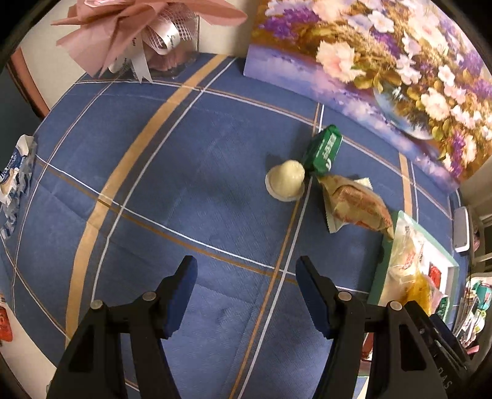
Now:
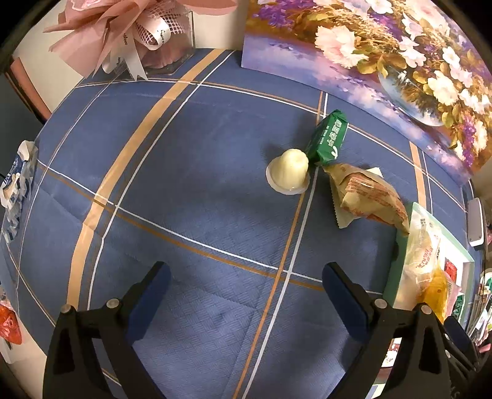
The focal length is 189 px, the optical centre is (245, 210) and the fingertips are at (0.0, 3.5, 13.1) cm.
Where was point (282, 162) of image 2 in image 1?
[281, 172]
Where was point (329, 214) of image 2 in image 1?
[321, 220]
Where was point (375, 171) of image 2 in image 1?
[364, 182]
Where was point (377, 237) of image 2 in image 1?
[365, 242]
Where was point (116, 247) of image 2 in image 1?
[121, 246]
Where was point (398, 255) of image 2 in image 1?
[383, 258]
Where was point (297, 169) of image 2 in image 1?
[294, 179]
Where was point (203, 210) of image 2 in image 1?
[206, 213]
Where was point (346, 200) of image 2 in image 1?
[337, 208]
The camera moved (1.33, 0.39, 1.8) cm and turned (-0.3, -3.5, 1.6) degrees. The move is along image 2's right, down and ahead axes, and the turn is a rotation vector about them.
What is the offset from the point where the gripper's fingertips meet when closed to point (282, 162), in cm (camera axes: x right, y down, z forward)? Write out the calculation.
In image 1: (281, 172)
Lens distortion: small
Corrected for the turn = (281, 172) rotated by (0.3, 3.5, -1.6) degrees = (292, 169)
Shift in x = 292 - 282 = 10 px
Pixels from centre = 292 - 245 = 47 px
Depth = (focal length * move right - pixels from centre * move ahead) / shift = (189 * 1.33 - 47 * 1.8) / 10 = (251.37 - 84.6) / 10 = 166.77 / 10 = 16.7 cm
Right of the camera ~ 3.4 cm
Down from the camera ~ -4.4 cm
From the fingertips = (right, down, depth) - fingertips = (3.4, -4.4, 16.7) - (0.0, 3.5, 13.1) = (3.4, -7.9, 3.6) cm
Between the fingers? no
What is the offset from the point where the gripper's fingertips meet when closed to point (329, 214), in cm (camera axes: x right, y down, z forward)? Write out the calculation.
In image 1: (321, 220)
Lens distortion: small
Corrected for the turn = (321, 220) rotated by (0.3, 3.5, -1.6) degrees = (335, 217)
Shift in x = 335 - 329 = 6 px, too small to triangulate
Estimated depth ~ 19.1 cm
Right of the camera ~ 9.1 cm
Down from the camera ~ 0.5 cm
From the fingertips = (right, down, depth) - fingertips = (9.1, 0.5, 19.1) - (0.0, 3.5, 13.1) = (9.1, -3.0, 6.0) cm
Between the fingers? no
